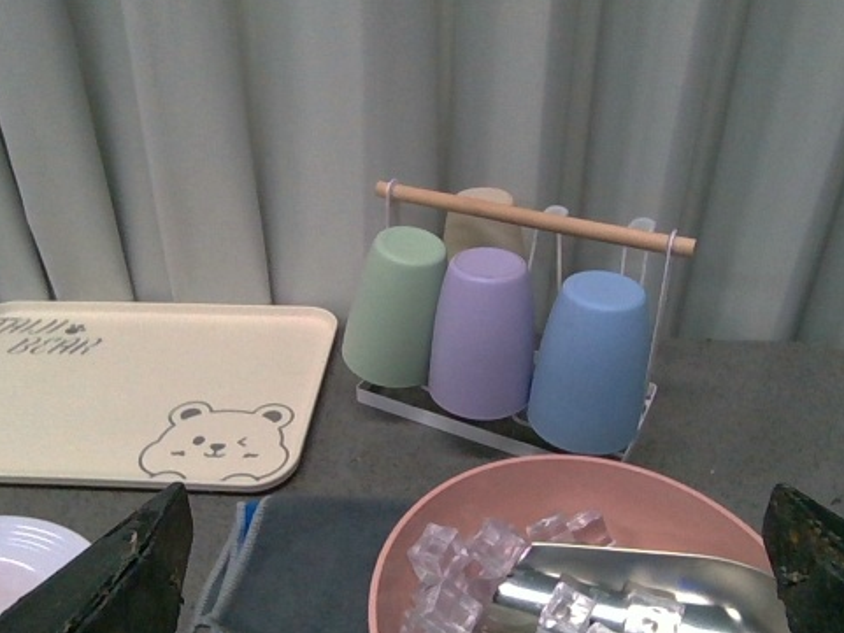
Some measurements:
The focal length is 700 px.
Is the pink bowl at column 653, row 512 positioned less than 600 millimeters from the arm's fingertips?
Yes.

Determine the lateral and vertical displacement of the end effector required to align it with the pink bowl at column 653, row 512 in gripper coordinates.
128 millimeters to the right, 203 millimeters down.

